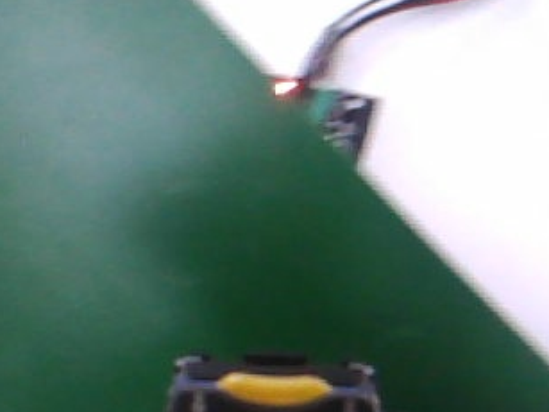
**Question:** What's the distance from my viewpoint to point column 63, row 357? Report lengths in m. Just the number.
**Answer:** 0.19

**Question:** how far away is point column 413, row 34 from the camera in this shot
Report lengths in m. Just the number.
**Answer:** 0.26

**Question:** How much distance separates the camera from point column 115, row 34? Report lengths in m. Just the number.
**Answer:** 0.19

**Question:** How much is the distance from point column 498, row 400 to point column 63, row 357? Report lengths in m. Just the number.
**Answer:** 0.10

